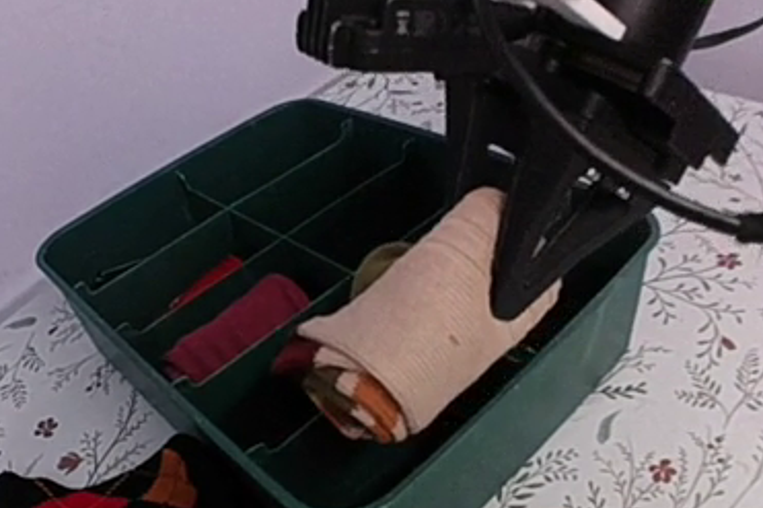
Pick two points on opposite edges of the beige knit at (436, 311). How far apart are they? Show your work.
Actual size ~ 4.8 cm
Opposite edges: (396, 261), (483, 371)
Apparent size = sqrt((483 - 396)**2 + (371 - 261)**2) = 140 px
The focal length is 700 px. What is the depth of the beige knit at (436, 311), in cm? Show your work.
Depth = focal length * actual size / apparent size = 700 * 4.8 / 140 = 24.0 cm
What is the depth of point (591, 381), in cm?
34.2
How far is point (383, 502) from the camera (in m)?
0.238
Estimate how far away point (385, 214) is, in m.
0.442
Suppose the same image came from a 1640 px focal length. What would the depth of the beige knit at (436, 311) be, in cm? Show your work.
Depth = focal length * actual size / apparent size = 1640 * 4.8 / 140 = 56.2 cm
